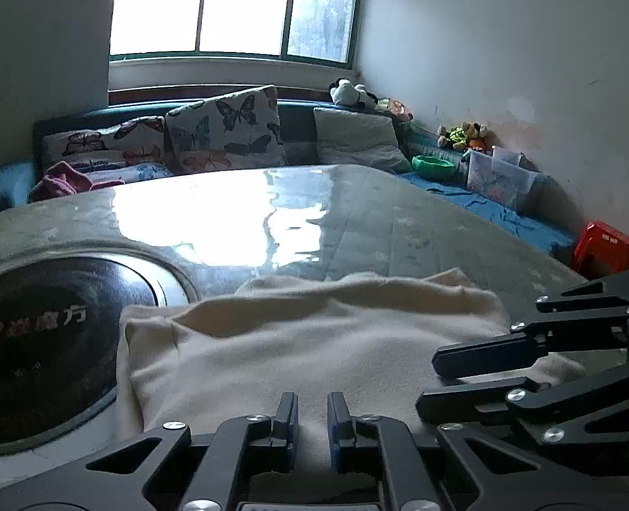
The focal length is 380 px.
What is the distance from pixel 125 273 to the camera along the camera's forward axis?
30.7 centimetres

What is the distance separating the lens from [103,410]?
0.17m

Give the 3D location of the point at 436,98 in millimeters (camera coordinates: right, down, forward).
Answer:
(884, -1176, 2476)

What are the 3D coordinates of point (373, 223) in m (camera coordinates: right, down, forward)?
(0.074, -0.041, 0.468)

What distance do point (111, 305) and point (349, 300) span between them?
185 millimetres

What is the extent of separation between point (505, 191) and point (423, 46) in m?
1.36

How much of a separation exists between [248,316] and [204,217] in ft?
0.75

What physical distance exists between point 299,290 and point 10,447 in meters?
0.21

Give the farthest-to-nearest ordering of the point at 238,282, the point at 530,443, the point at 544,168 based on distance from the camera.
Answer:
the point at 544,168 → the point at 238,282 → the point at 530,443

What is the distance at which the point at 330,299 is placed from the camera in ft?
0.83

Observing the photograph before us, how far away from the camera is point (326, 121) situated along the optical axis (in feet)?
7.20

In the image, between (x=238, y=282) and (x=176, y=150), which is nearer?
(x=238, y=282)

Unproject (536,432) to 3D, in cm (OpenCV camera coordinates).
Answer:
(8.2, 6.1, 10.7)

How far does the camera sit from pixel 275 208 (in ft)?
1.55

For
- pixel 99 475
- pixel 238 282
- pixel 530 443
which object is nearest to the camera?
pixel 99 475

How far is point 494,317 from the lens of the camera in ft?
0.86

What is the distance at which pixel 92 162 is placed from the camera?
4.761 ft

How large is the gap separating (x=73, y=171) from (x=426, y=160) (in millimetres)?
1938

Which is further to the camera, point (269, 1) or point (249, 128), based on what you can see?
point (269, 1)

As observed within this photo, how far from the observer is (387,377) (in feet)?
0.61

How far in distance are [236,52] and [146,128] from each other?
1.38m

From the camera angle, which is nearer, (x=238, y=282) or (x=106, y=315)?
(x=106, y=315)

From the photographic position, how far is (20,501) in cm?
4.2
